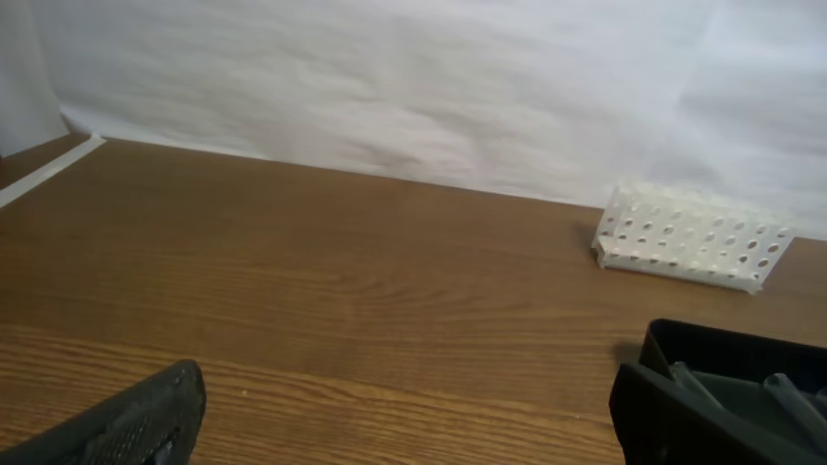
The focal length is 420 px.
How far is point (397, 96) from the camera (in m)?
0.583
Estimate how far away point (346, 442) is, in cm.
26.6
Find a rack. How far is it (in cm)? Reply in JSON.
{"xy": [691, 235], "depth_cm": 44.6}
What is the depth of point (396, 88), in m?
0.578
